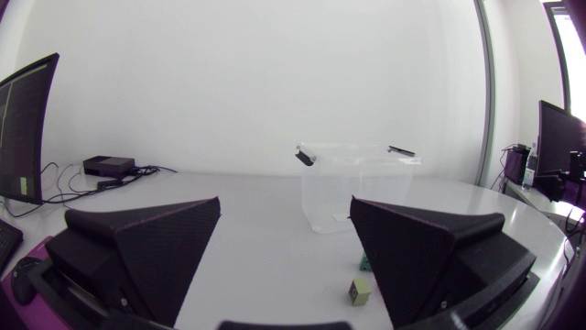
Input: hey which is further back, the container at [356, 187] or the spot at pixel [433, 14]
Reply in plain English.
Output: From the camera's viewpoint, the farther of the container at [356, 187] and the spot at pixel [433, 14] is the spot at pixel [433, 14].
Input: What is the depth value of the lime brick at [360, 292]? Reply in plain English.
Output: Measured from the camera, the lime brick at [360, 292] is 0.217 m away.
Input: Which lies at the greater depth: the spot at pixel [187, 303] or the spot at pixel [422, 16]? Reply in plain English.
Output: In terms of distance to the camera, between the spot at pixel [187, 303] and the spot at pixel [422, 16] the larger belongs to the spot at pixel [422, 16].
